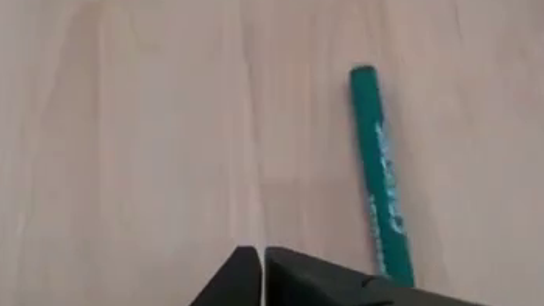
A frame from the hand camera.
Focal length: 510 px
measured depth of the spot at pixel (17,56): 16 cm
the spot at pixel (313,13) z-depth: 18 cm
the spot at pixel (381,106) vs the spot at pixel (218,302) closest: The spot at pixel (218,302)
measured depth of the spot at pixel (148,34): 17 cm
